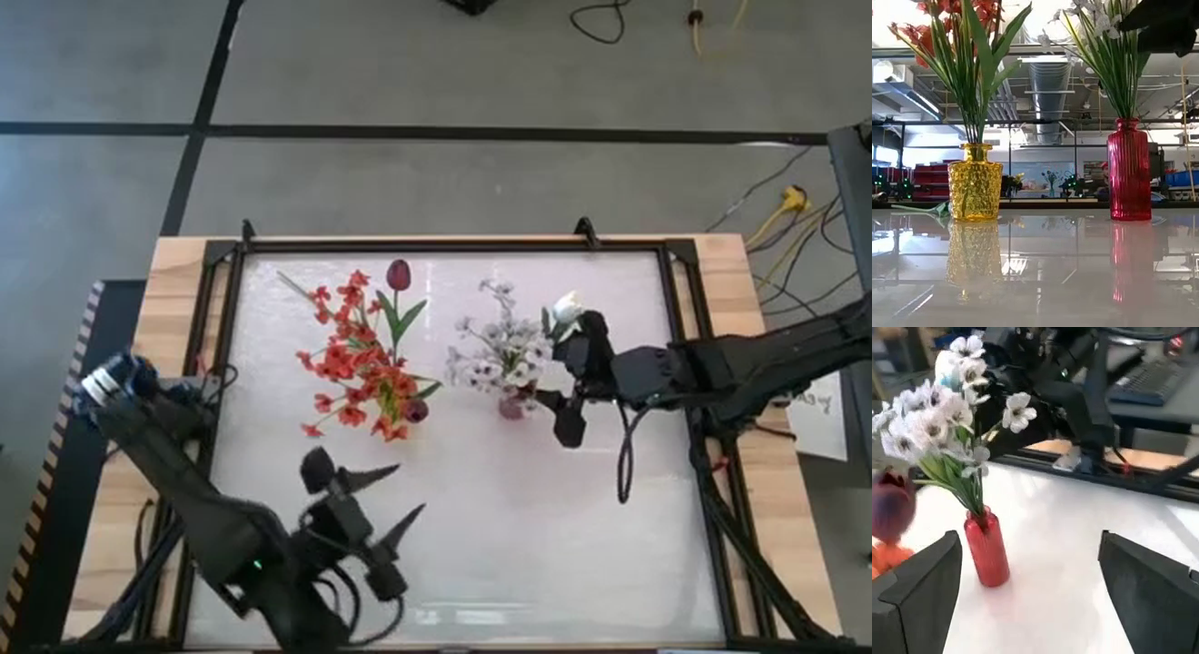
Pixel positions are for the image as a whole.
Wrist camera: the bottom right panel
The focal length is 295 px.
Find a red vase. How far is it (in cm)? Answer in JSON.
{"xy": [987, 548], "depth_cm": 41.9}
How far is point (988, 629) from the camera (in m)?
0.41
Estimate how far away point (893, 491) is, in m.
0.15
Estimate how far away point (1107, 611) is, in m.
0.40
